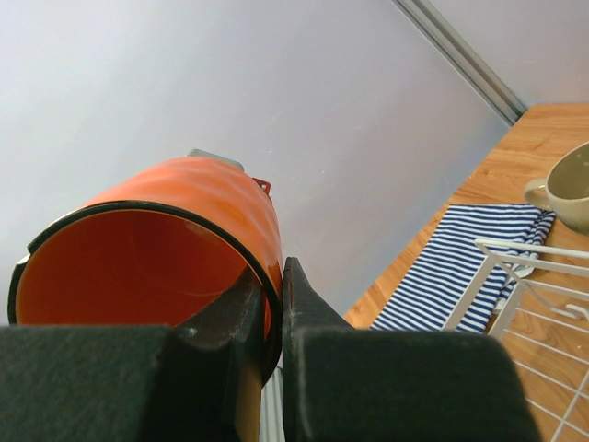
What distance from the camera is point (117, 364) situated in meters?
0.03

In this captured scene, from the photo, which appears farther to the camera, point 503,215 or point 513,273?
point 503,215

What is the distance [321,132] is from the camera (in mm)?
675

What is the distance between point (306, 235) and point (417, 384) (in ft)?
2.30

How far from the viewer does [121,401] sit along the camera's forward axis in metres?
0.03

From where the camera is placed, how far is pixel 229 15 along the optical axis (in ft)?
1.97

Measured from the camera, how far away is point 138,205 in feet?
0.32

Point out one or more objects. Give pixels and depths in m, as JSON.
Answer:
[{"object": "striped towel", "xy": [460, 267], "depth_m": 0.530}, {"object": "beige cup", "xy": [571, 184], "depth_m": 0.391}]

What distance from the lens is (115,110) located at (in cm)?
62.4

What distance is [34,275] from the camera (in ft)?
0.35

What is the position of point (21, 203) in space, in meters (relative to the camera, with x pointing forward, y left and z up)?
(0.653, 0.499, 0.027)

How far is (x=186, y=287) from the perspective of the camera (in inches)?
6.54

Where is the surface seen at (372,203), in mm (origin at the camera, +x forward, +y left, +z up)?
(726, -163, 30)

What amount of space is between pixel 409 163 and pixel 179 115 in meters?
0.45

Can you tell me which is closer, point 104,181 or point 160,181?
point 160,181

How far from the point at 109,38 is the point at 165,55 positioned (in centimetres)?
9.1

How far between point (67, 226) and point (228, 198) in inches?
1.98

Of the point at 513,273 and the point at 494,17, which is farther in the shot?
the point at 494,17
